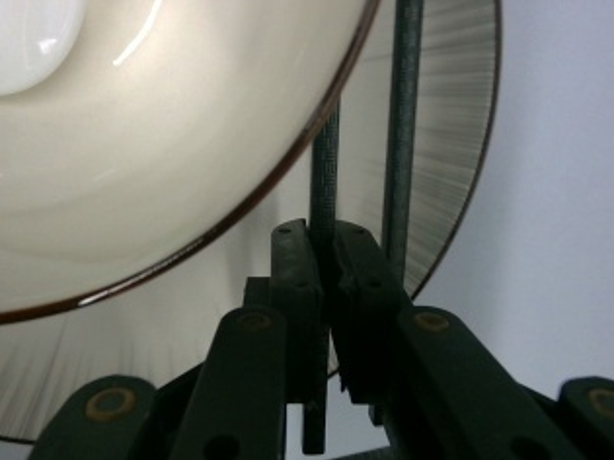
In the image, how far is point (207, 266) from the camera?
0.420 feet

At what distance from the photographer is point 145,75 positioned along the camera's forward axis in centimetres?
9.3

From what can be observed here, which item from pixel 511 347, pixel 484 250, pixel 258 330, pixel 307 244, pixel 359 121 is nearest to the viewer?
pixel 258 330

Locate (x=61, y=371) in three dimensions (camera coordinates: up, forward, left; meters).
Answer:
(-0.041, 0.119, 0.072)

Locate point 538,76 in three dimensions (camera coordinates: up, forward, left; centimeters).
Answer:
(4.9, 14.1, -7.5)

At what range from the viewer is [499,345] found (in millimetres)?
178

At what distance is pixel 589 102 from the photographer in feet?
0.49

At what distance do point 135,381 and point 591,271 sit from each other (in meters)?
0.18

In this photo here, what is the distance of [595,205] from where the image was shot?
0.16 metres

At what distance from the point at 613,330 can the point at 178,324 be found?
0.18 metres

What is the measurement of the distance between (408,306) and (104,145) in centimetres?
7.5

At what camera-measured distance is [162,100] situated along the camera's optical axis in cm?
9.4

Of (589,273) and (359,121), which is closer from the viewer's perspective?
(359,121)

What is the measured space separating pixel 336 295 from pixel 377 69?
0.06m

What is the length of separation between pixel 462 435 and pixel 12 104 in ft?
0.34

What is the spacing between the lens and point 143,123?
0.311 feet

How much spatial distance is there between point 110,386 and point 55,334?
7.7cm

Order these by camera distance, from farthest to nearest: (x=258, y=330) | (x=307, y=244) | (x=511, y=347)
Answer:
(x=511, y=347) → (x=307, y=244) → (x=258, y=330)

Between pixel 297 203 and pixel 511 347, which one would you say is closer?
pixel 297 203

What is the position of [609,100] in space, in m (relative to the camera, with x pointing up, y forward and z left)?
(0.044, 0.150, -0.103)

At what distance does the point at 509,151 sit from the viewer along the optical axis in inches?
5.79

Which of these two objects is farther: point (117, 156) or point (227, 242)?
point (227, 242)

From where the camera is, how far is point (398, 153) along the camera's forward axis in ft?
0.29
